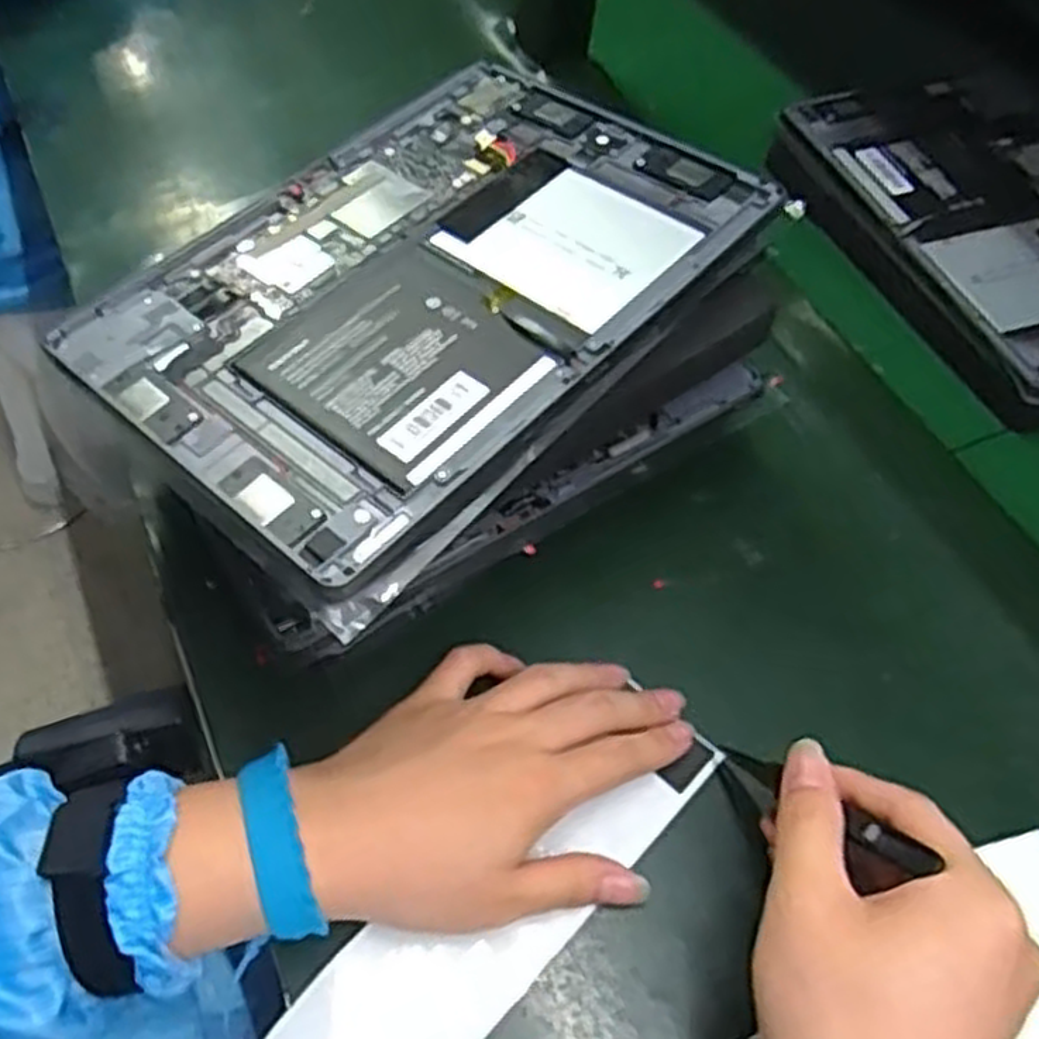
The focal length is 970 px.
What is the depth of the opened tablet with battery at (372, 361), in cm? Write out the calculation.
Endpoints: (189, 479), (662, 132)
Real size ≈ 23.1 cm
Apparent size = √((662 - 189)² + (479 - 132)²) = 587 px
Distance from the camera = focal length · real size / apparent size = 970 · 23.1 / 587 = 38.2 cm
